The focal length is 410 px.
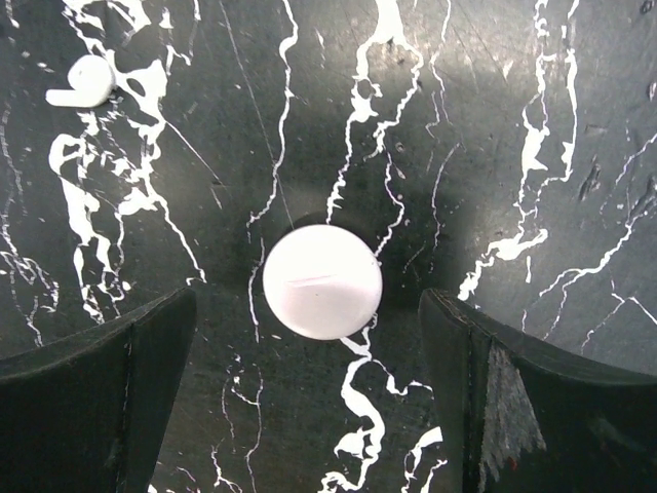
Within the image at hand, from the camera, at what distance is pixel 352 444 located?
211 mm

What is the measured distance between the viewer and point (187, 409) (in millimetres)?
222

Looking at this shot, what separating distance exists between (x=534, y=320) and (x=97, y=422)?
162 mm

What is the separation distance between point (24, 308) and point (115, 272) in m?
0.066

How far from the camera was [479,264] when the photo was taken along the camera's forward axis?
0.167m

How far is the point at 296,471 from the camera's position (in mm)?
224

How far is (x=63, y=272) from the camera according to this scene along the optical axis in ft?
0.670

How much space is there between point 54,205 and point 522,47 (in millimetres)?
211

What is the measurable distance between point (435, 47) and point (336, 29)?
37mm

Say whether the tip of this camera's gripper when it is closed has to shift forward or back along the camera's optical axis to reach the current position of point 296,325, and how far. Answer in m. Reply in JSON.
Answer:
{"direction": "forward", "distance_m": 0.021}

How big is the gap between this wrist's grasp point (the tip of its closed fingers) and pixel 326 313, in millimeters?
20

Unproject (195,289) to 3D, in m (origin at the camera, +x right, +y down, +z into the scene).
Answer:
(-0.064, 0.019, 0.194)

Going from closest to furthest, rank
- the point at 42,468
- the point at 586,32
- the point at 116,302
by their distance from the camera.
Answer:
the point at 42,468 → the point at 586,32 → the point at 116,302

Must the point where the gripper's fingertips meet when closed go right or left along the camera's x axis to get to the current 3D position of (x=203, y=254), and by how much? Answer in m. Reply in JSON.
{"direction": "left", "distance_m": 0.050}

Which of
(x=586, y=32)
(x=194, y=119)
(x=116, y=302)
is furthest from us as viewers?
(x=116, y=302)

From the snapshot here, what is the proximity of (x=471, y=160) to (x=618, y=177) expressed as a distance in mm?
53

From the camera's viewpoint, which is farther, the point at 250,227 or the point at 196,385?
the point at 196,385

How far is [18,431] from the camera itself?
62mm

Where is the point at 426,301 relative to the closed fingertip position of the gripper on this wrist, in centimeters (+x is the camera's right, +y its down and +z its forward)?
(4.2, 0.1, -0.9)

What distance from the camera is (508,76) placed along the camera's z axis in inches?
5.59

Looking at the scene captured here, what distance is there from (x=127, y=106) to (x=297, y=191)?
0.263ft

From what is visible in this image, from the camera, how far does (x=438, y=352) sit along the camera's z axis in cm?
12.5

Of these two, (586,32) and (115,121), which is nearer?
(586,32)

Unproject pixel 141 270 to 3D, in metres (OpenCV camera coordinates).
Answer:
(-0.092, 0.010, 0.196)

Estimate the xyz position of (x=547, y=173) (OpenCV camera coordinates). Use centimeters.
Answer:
(8.2, -2.9, 15.1)

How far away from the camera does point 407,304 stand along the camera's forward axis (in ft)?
0.586

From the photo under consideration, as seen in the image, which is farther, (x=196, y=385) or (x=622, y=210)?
(x=196, y=385)
